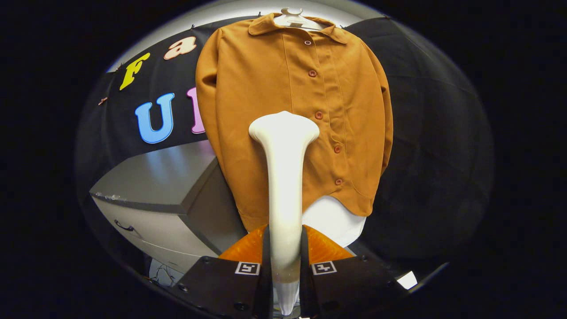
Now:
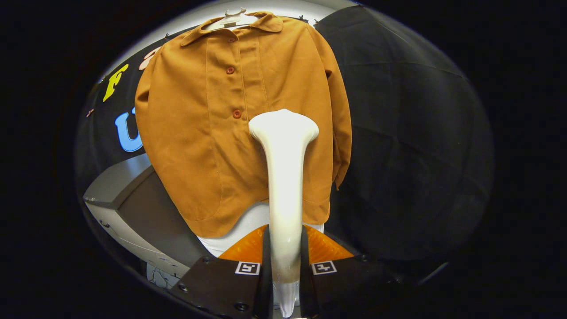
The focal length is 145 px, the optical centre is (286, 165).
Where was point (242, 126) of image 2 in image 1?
[324, 127]
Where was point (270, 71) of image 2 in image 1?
[345, 81]
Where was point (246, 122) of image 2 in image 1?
[328, 124]
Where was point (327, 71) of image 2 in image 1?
[382, 87]
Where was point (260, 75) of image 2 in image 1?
[337, 83]
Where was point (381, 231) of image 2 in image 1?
[399, 229]
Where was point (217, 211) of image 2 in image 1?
hidden
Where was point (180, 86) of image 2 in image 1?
[259, 76]
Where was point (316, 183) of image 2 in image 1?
[370, 180]
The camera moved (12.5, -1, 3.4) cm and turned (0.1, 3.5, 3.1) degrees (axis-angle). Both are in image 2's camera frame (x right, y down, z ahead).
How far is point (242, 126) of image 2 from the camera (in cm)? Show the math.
Match in image 1: (324, 127)
Lens distortion: too large to triangulate
Depth ≈ 23.2 cm
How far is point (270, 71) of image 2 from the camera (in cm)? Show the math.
Match in image 1: (345, 81)
Lens distortion: too large to triangulate
Depth ≈ 21.0 cm
